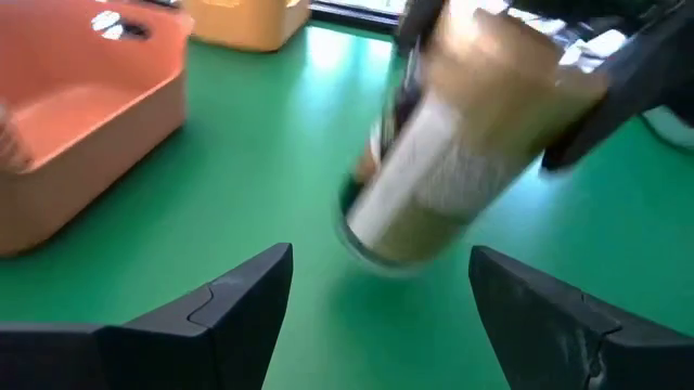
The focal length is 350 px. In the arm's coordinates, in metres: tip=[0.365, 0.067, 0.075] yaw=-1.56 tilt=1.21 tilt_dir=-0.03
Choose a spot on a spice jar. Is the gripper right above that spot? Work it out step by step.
Spice jar: at (445, 163)
Where the gripper would land: (353, 374)
Offset right in the image ≈ 0.016 m
Offset up in the image ≈ 0.018 m
Image right, in the arm's axes = (cos(yaw), sin(yaw)) = (cos(-1.56), sin(-1.56)) = (0.011, -1.000)
Image up, in the arm's axes = (-sin(yaw), cos(yaw)) = (1.000, 0.011)
Move = offset right × image right + offset up × image up = 0.016 × (0.011, -1.000) + 0.018 × (1.000, 0.011) = (0.018, -0.016) m
New position = tip + move = (0.365, 0.067) + (0.018, -0.016) = (0.383, 0.051) m
Distance to move = √(0.018² + (-0.016)²) = 0.024 m
Lined up (within 0.02 m)? 0.024 ≥ 0.02, so no
